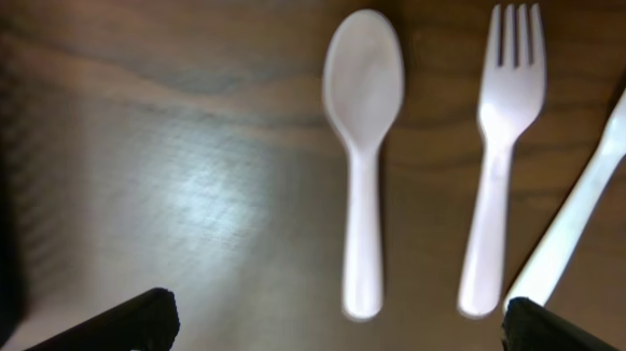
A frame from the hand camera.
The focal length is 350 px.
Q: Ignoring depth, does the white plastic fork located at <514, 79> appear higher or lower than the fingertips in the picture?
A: The white plastic fork located at <514, 79> is higher in the picture.
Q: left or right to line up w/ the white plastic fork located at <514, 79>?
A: From what I can see, right.
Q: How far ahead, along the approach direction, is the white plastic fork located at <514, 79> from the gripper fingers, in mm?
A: About 81 mm along the axis.
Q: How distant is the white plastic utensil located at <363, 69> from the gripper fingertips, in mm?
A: Something like 105 mm.
